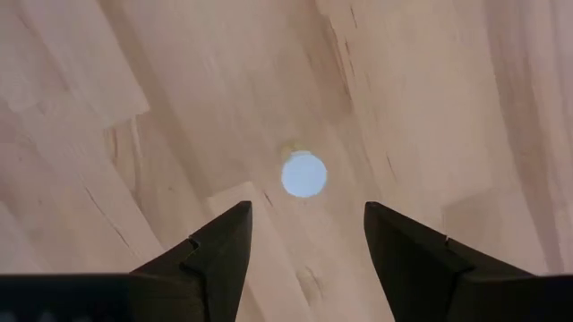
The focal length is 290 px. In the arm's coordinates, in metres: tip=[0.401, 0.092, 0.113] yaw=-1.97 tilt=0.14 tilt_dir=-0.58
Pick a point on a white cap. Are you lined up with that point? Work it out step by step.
White cap: at (303, 178)
Spot straight below the gripper: (302, 171)
Gap right in the picture ≈ 0.001 m
Gap up in the picture ≈ -0.004 m
Picture right, in the arm's axes = (cos(yaw), sin(yaw)) = (cos(-1.97), sin(-1.97)) = (-0.389, -0.921)
Picture up, in the arm's axes = (-sin(yaw), cos(yaw)) = (0.921, -0.389)
Move = gap right × picture right + gap up × picture up = 0.001 × (-0.389, -0.921) + (-0.004) × (0.921, -0.389) = (-0.004, 0.001) m
New position = tip + move = (0.401, 0.092) + (-0.004, 0.001) = (0.397, 0.093) m
Length of the move = √((-0.004)² + 0.001²) = 0.004 m
Lined up (within 0.02 m)? 0.004 < 0.02, so yes
